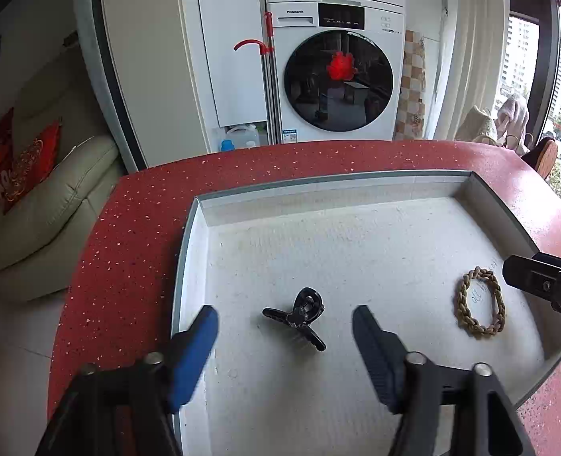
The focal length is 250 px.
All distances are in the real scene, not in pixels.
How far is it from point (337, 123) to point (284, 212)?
1.004 metres

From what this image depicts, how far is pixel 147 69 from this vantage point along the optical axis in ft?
1.876

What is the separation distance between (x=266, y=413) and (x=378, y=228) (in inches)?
6.53

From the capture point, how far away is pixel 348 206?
0.730 ft

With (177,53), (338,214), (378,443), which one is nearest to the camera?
(378,443)

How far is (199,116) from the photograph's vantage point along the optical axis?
2.387ft

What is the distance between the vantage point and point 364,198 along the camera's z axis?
219 millimetres

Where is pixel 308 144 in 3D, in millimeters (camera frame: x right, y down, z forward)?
(38, -116, 326)

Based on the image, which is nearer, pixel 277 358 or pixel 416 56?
pixel 277 358

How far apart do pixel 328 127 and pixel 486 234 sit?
1.013 meters

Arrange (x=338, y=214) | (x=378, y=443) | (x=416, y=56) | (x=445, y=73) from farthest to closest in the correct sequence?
(x=445, y=73)
(x=416, y=56)
(x=338, y=214)
(x=378, y=443)

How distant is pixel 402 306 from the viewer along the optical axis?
0.483ft

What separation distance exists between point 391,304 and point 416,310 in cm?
2.0

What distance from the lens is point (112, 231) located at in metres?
0.236

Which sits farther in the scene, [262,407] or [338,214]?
[338,214]

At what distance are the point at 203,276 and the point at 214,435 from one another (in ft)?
0.368

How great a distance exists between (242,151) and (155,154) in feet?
2.143

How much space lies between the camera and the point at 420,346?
0.125 metres

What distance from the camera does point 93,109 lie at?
0.726 metres

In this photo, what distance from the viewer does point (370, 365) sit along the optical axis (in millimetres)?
79

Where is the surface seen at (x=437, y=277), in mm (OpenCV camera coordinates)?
(121, 36, 159)

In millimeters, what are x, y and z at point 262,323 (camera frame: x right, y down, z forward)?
(-12, 62, 150)

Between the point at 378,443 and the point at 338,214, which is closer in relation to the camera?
the point at 378,443
